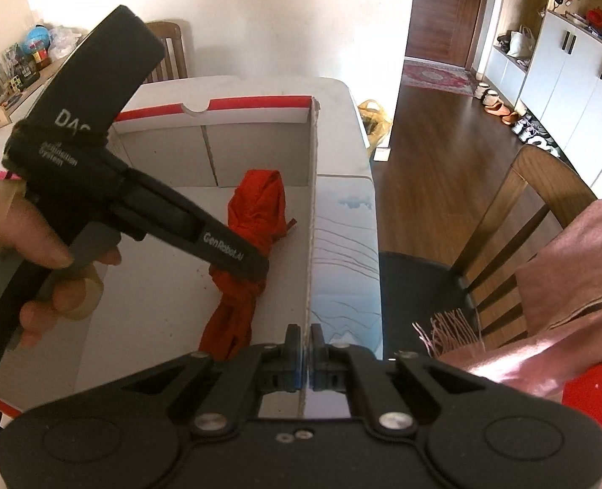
Operator: Looking at this photo, what's the depth of the cloth at x=257, y=206?
Robot: The camera is separated from the cloth at x=257, y=206 by 24.3 cm.
Operator: Could you check which is nearer to the camera, the wooden chair at x=535, y=189 or the pale table at x=341, y=206?
Robot: Out of the wooden chair at x=535, y=189 and the pale table at x=341, y=206, closest to the camera is the pale table.
Operator: how about the box at x=252, y=151, is it farther than 50 cm from the camera
(yes/no)
Robot: no
Operator: Is the spot at pixel x=400, y=170 nearer than 100 cm to the camera or not? (yes/no)
Robot: no
